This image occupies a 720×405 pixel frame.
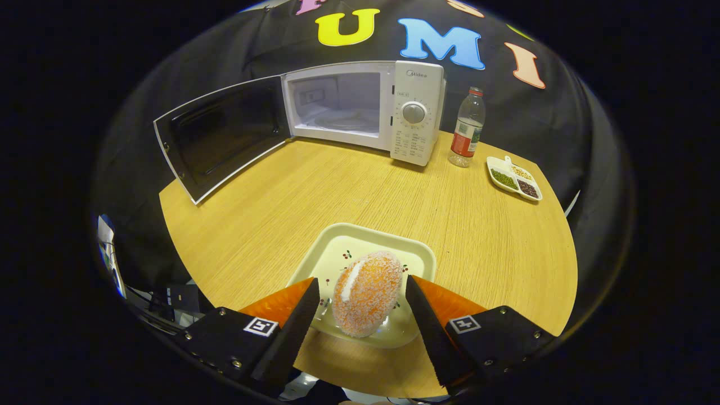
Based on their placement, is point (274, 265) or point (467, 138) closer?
point (274, 265)

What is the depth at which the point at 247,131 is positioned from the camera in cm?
33.2

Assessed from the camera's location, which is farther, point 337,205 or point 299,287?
point 337,205

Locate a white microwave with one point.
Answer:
[413, 112]

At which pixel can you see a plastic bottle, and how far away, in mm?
[465,134], 312 mm

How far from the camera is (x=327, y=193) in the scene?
0.298 metres

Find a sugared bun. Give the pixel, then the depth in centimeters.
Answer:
(365,293), 12.6 centimeters

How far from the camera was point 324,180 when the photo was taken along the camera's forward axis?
12.85 inches

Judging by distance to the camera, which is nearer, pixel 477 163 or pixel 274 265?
pixel 274 265

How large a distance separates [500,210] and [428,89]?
0.270m

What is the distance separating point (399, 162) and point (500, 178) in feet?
0.803

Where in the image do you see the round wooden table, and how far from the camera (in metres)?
(349, 192), 0.302 metres

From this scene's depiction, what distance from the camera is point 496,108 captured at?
433 mm

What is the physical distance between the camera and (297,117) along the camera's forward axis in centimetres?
42.8

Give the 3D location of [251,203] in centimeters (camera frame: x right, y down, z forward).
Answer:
(-19.7, -0.6, 27.9)

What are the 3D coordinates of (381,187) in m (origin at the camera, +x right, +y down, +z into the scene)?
(0.034, -0.038, 0.311)

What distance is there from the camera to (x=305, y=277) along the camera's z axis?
0.183m

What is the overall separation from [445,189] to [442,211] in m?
0.067

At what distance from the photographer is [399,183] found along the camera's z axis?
321 mm

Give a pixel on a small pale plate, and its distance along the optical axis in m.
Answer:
[363,248], 0.219 m

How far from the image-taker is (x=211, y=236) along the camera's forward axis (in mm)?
219

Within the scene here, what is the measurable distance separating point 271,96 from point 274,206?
0.337 m
